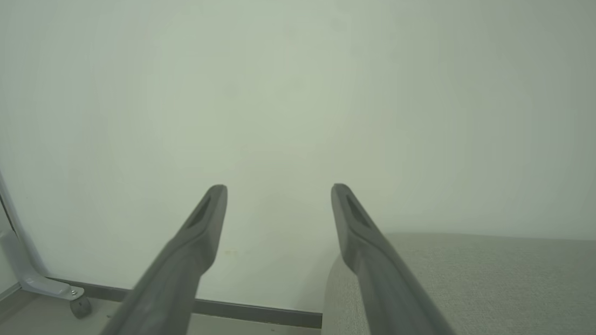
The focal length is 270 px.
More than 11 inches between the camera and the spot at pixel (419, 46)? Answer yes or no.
yes

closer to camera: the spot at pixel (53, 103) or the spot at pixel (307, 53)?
the spot at pixel (307, 53)

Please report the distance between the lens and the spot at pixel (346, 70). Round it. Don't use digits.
eighteen inches

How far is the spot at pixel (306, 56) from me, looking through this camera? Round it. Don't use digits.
eighteen inches

